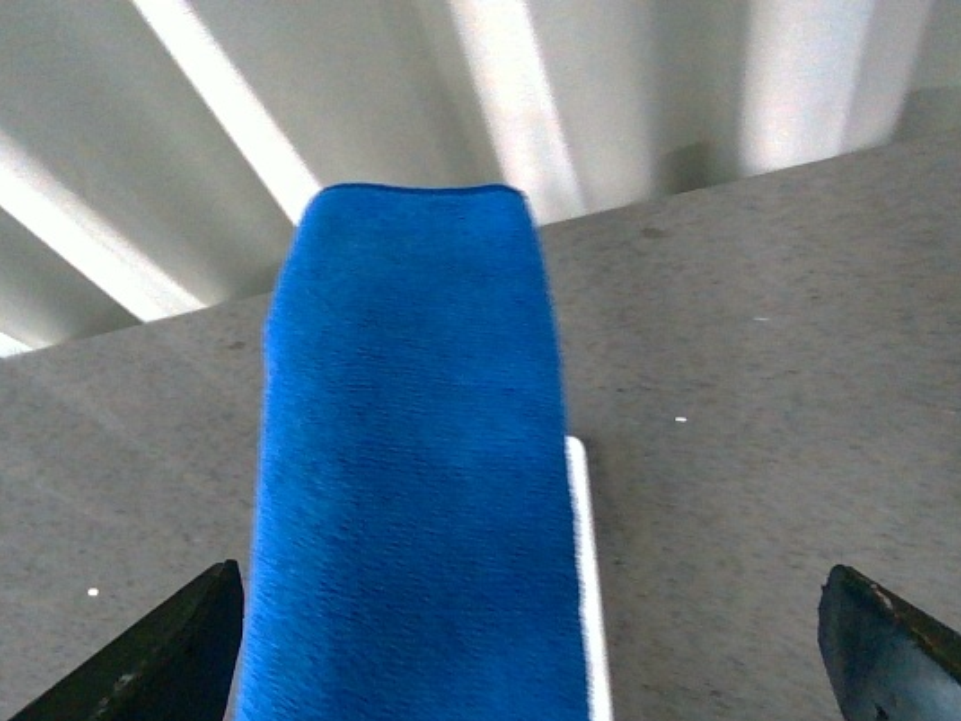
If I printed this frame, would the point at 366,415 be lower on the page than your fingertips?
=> no
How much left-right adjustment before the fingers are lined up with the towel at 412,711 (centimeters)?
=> 2.1 left
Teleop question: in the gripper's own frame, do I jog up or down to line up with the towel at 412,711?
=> down
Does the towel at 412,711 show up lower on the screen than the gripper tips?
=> yes
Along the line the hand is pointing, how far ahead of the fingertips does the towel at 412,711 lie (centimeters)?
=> 5.4
